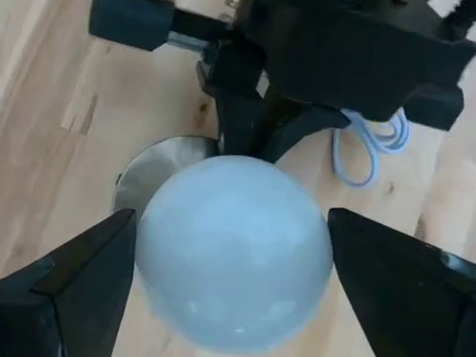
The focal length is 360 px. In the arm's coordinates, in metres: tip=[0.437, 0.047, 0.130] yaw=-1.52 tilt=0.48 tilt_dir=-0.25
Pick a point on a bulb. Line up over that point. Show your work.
Bulb: pixel (235, 248)
Going straight down, the gripper lands at: (236, 222)
Error right in the image: about -0.004 m
Error up in the image: about -0.005 m
Image right, in the arm's axes = (cos(yaw), sin(yaw)) = (cos(-1.52), sin(-1.52)) = (0.051, -0.999)
Image up, in the arm's axes = (-sin(yaw), cos(yaw)) = (0.999, 0.051)
Move = error right * image right + error up * image up = -0.004 * (0.051, -0.999) + (-0.005) * (0.999, 0.051) = (-0.005, 0.004) m
New position = tip + move = (0.437, 0.047) + (-0.005, 0.004) = (0.432, 0.051) m
Distance to move = sqrt((-0.005)^2 + 0.004^2) = 0.006 m
Lined up already (within 0.02 m)? 0.006 < 0.02, so yes
